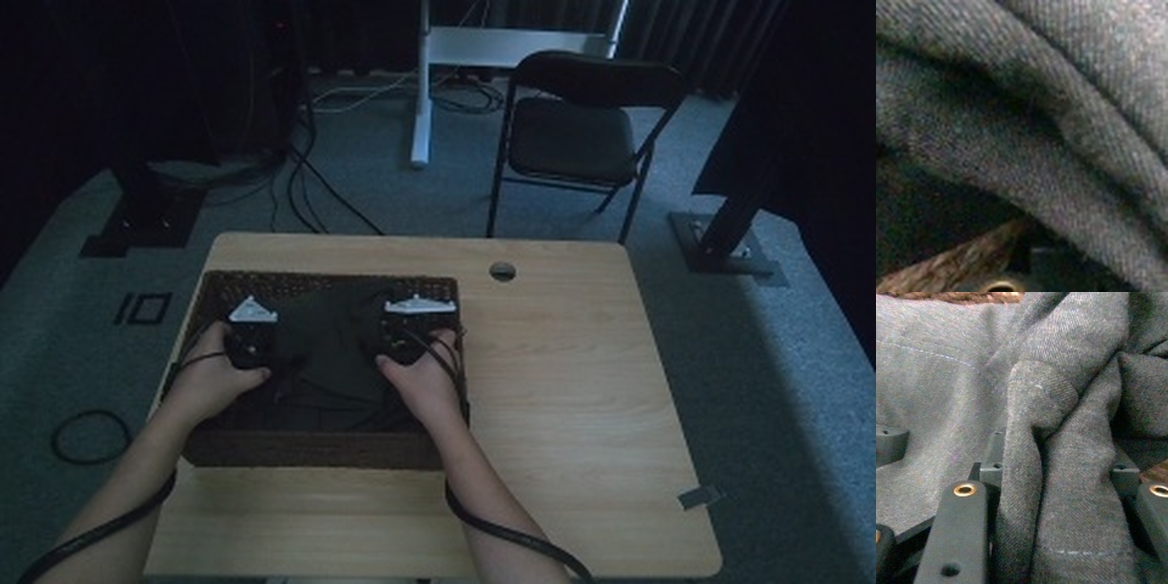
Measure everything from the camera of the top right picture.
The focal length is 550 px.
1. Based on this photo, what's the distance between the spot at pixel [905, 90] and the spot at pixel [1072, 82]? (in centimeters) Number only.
2.1
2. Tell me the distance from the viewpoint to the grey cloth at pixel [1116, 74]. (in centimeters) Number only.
5.9
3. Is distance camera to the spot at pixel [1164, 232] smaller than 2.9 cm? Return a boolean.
False
